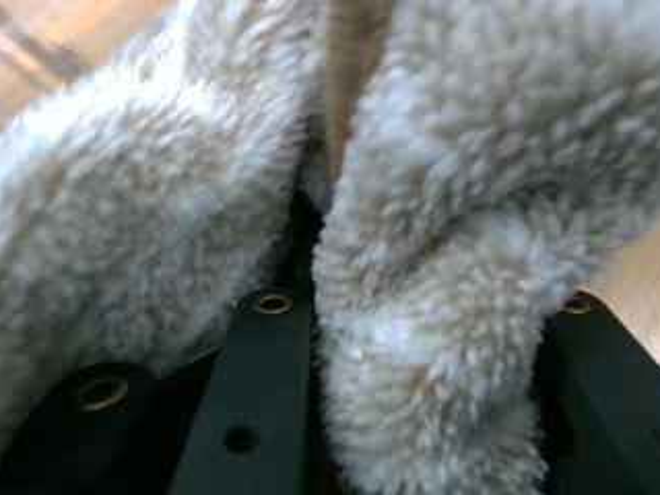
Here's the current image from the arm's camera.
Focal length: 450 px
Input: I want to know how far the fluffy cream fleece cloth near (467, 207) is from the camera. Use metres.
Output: 0.059 metres.
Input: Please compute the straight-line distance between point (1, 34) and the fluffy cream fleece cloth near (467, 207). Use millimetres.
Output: 247 millimetres.
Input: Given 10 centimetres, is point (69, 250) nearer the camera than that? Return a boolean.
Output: True
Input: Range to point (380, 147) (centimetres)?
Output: 5.8 centimetres.
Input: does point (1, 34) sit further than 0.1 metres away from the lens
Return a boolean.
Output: True
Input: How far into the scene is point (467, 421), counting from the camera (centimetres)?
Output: 6.0 centimetres.
